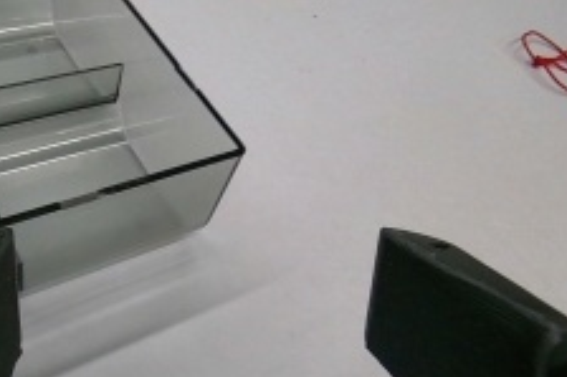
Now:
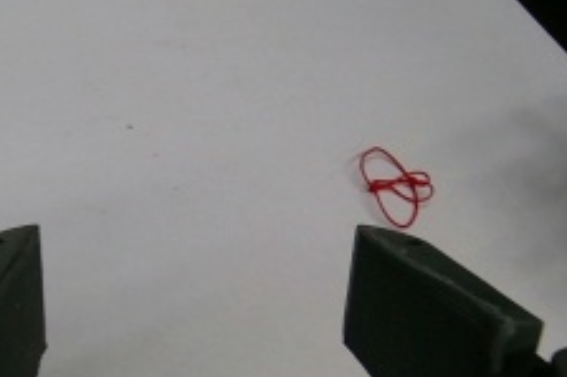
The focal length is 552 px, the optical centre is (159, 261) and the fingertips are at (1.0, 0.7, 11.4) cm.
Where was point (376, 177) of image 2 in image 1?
[538, 54]
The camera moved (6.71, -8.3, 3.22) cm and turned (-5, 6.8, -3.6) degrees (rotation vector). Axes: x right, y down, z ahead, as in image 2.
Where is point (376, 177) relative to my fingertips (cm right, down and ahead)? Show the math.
In image 1: (538, 54)
Lens distortion: small
Corrected for the turn = (538, 54) rotated by (5, -6.8, 3.6) degrees = (472, 36)
Shift in y = 36 - 177 = -141 px
Pixels from centre = 36 - 261 = -225 px
Depth = (focal length * move down - pixels from centre * move ahead) / shift = (552 * (-8.3) - (-225) * 3.22) / (-141) = (-4581.6 - (-724.5)) / (-141) = -3857.1 / (-141) = 27.4 cm
Right of the camera = (x - centre x) * depth / focal length = (376 - 159) * 27.4 / 552 = 10.8 cm
Down from the camera = (y - centre y) * depth / focal length = (177 - 261) * 27.4 / 552 = -4.2 cm
From the fingertips = (right, down, depth) - fingertips = (10.8, -4.2, 27.4) - (1.0, 0.7, 11.4) = (9.8, -4.9, 16.0) cm
Would closing now pinch that exact spot? no
